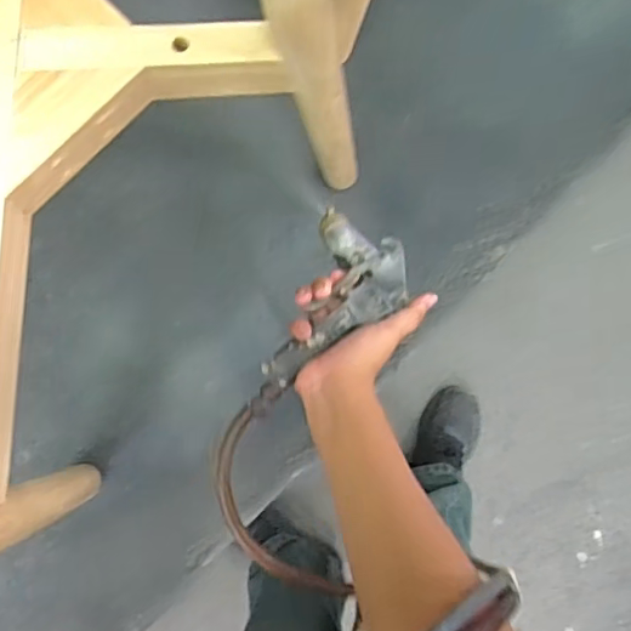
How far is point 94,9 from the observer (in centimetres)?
42.5

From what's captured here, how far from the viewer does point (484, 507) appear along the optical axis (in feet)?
4.25

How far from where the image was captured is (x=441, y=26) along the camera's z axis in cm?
84.6

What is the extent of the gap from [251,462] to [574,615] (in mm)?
835

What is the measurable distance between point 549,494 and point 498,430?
15.8 cm

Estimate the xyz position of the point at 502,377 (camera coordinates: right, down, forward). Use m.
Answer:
(0.351, 0.117, 1.275)

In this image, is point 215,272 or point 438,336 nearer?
point 215,272

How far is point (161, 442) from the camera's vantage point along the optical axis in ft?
2.63

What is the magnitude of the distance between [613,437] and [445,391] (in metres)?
0.34

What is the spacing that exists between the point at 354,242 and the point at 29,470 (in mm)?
461

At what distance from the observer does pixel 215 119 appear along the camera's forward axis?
0.77 meters

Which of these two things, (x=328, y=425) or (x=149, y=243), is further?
(x=149, y=243)

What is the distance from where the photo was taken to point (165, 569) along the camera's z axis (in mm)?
801

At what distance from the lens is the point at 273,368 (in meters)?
0.58

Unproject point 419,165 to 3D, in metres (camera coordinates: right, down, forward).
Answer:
(0.133, -0.192, 0.870)

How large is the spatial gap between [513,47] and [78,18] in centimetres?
58.6

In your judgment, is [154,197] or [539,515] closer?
[154,197]

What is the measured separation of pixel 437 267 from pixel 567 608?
0.83 m

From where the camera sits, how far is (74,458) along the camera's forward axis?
2.604 feet

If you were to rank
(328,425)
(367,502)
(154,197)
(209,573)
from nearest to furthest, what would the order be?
(367,502), (328,425), (154,197), (209,573)

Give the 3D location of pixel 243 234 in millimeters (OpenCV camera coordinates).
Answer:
(-84, -94, 800)

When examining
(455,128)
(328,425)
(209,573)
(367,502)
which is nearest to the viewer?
(367,502)

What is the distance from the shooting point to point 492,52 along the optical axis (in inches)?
33.27
